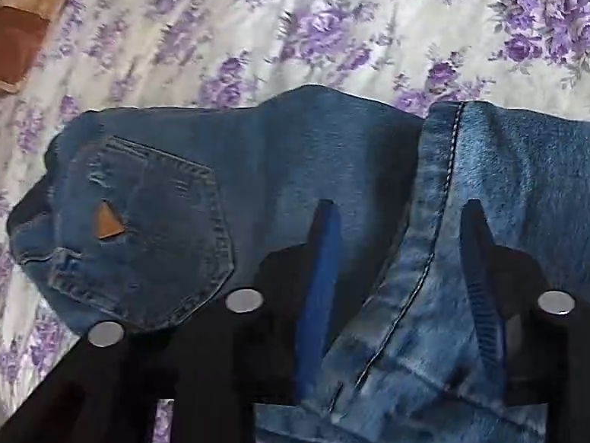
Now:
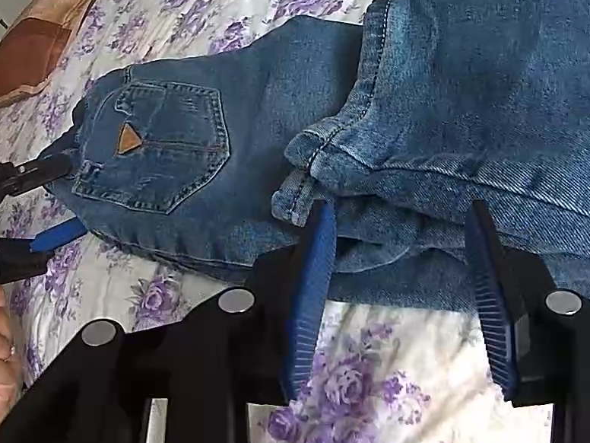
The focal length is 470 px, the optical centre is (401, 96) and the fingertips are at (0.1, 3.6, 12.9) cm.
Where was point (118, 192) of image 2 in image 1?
[102, 294]
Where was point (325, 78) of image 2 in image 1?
[356, 193]
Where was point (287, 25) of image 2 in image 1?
[302, 95]
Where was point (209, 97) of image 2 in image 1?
[203, 181]
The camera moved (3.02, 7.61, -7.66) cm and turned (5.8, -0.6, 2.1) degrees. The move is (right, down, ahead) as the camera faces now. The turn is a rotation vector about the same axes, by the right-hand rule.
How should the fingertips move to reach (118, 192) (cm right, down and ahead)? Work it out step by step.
In image 1: (102, 294)
Lens distortion: too large to triangulate
Depth ≈ 28.0 cm
Right of the camera ≈ -19.8 cm
Down from the camera ≈ 6.7 cm
Offset = (right, down, depth) − fingertips = (-19.8, 6.7, 28.0) − (0.1, 3.6, 12.9) = (-19.9, 3.1, 15.1) cm
Between the fingers? no
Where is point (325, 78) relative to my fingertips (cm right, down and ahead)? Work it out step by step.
In image 1: (356, 193)
Lens distortion: small
Corrected for the turn = (356, 193) rotated by (-5.8, 0.6, -2.1) degrees = (364, 245)
Disparity in y = 245 − 78 = 167 px
Pixels from centre = 245 − 96 = 149 px
Depth = (focal length × move down − pixels from centre × move ahead) ÷ disparity = (470 × 7.61 − 149 × (-7.66)) ÷ 167 = (3576.7 − (-1141.34)) ÷ 167 = 4718.04 ÷ 167 = 28.3 cm
Right of the camera = (x − centre x) × depth ÷ focal length = (325 − 401) × 28.3 ÷ 470 = -4.6 cm
Down from the camera = (y − centre y) × depth ÷ focal length = (78 − 96) × 28.3 ÷ 470 = -1.1 cm
Offset = (right, down, depth) − fingertips = (-4.6, -1.1, 28.3) − (0.1, 3.6, 12.9) = (-4.7, -4.7, 15.4) cm
Between the fingers? no
